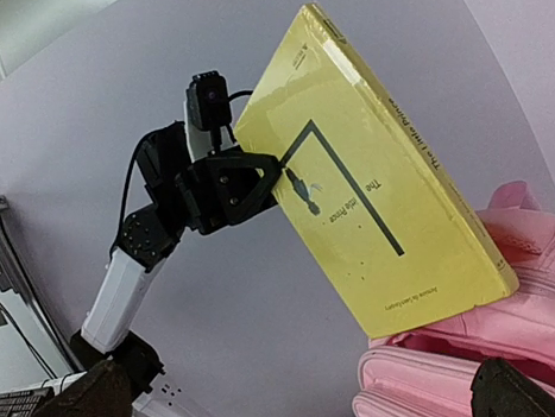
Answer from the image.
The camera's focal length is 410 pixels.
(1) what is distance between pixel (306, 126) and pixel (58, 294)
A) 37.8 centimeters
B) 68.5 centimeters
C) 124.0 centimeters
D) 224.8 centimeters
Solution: B)
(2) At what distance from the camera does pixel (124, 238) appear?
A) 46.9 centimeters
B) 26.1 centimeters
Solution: A)
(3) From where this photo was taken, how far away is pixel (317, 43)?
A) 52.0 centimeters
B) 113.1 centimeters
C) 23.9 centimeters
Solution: C)
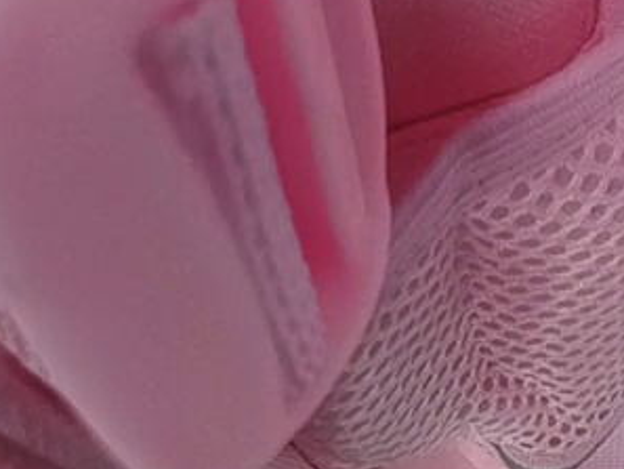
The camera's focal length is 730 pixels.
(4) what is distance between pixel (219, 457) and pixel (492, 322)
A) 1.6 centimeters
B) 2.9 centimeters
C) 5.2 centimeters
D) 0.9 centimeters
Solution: C)
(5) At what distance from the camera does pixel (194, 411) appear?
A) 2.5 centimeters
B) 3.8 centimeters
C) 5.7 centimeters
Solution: C)
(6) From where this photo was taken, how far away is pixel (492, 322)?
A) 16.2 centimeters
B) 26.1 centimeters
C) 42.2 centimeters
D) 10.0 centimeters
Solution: D)
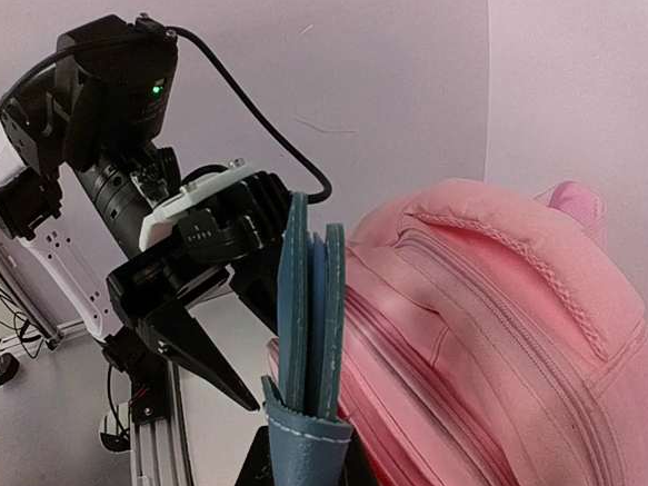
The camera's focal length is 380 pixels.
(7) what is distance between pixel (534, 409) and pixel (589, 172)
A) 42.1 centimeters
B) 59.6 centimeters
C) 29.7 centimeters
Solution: B)
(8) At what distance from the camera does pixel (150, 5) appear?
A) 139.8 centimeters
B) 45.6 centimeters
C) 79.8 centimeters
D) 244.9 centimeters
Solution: B)
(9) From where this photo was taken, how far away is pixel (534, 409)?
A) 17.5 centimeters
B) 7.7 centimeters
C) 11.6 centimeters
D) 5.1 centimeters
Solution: C)
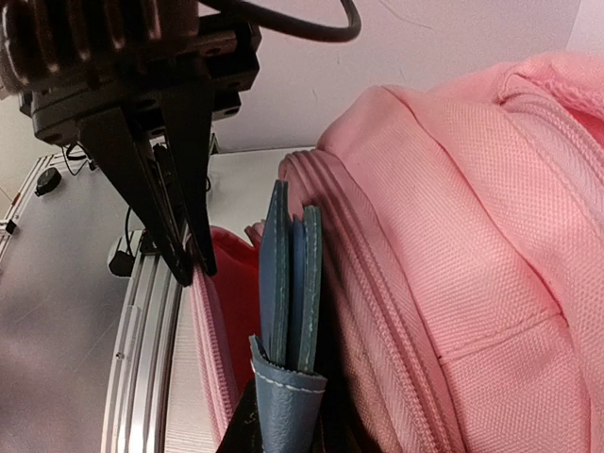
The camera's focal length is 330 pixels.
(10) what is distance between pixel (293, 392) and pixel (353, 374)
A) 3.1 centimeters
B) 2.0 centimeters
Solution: B)
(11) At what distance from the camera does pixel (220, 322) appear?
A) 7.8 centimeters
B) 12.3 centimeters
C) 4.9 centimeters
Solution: B)
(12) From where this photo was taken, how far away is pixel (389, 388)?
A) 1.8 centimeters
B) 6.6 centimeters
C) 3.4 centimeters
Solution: B)
